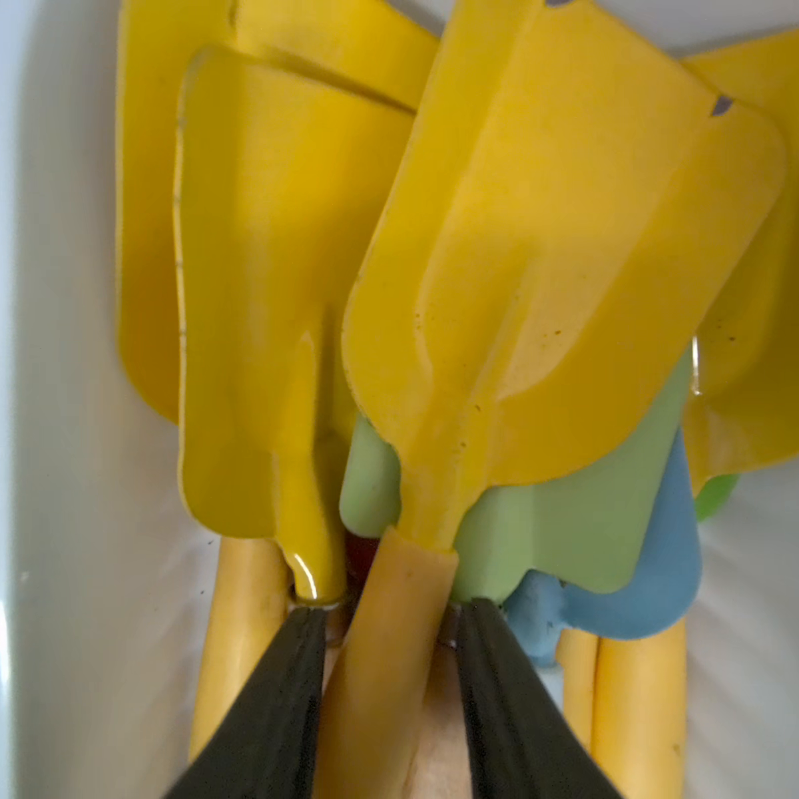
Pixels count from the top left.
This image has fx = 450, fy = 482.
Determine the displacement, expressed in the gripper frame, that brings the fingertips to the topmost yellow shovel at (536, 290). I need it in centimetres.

right 2.6, up 6.6, forward 1.9

